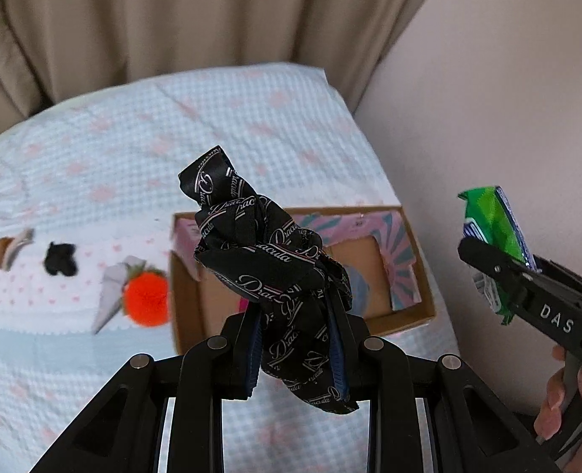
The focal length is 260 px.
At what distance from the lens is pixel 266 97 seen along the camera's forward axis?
1.678 feet

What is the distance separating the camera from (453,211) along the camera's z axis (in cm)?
53.1

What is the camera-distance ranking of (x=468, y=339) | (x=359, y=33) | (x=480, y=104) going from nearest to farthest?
(x=480, y=104)
(x=468, y=339)
(x=359, y=33)

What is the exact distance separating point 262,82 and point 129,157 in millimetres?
330

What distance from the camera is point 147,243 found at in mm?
374

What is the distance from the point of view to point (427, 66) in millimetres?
485

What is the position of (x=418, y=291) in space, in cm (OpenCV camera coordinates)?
(18.1, 7.9, 33.3)

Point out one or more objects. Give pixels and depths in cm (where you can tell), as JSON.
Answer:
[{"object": "cardboard box", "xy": [406, 316], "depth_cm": 32.1}, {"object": "bed", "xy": [85, 392]}]

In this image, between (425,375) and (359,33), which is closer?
(425,375)

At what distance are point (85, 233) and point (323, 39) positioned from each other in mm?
778

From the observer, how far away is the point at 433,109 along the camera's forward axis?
51.9 cm

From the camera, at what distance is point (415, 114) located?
1.914 feet

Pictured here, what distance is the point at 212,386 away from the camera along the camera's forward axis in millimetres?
61

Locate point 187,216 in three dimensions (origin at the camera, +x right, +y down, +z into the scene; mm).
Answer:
(-125, -23, 297)

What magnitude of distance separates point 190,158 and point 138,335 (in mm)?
321

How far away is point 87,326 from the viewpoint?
29.8cm

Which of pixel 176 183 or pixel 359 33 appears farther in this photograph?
pixel 359 33

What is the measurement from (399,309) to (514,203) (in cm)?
32.1
